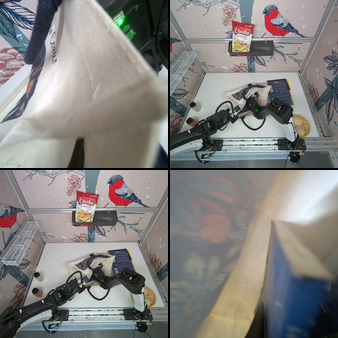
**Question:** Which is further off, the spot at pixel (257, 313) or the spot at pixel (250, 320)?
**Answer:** the spot at pixel (250, 320)

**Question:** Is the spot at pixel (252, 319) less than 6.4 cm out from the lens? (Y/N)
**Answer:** N

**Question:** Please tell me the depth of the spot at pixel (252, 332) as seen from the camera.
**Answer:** 6.2 cm

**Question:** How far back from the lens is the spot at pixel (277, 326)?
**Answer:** 5.9 cm

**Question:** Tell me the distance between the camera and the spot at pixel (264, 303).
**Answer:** 7.8 cm

